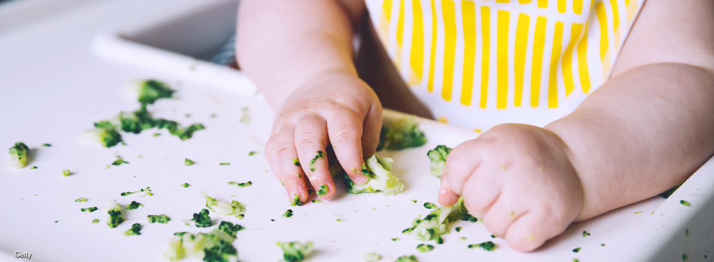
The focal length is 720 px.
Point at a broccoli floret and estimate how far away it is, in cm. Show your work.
Pixel: (436, 222)
Edges: (412, 235), (463, 206)
Apparent size = √((463 − 412)² + (235 − 206)²) = 59 px
Real size ≈ 2.6 cm
Depth = focal length × real size / apparent size = 720 × 2.6 / 59 = 31.7 cm
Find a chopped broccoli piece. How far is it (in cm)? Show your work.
Pixel: (375, 178)
Edges: (343, 182), (397, 178)
Apparent size = √((397 − 343)² + (182 − 178)²) = 54 px
Real size ≈ 2.7 cm
Depth = focal length × real size / apparent size = 720 × 2.7 / 54 = 36.0 cm
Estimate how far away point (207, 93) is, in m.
0.460
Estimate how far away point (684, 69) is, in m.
0.372
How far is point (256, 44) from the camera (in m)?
0.489
